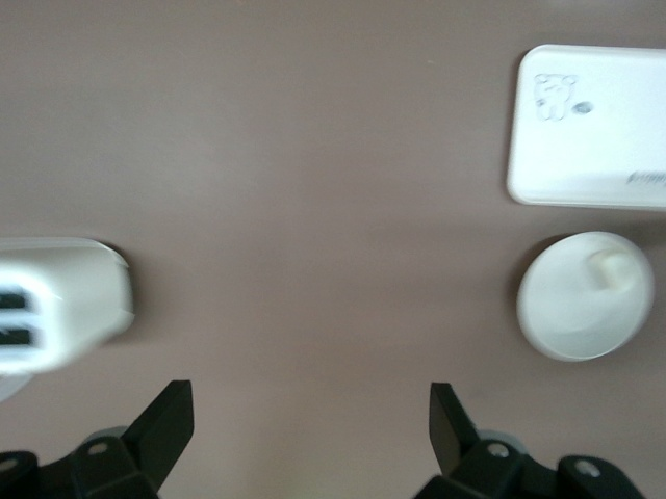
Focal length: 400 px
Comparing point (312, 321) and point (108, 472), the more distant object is point (312, 321).
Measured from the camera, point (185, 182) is 56.9 cm away.
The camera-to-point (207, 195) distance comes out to 57.3 cm.
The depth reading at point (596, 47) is 56.2 cm.
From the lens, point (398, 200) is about 58.7 cm away.
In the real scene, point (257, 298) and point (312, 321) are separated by 8.9 cm, point to point.
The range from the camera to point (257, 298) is 60.1 cm.
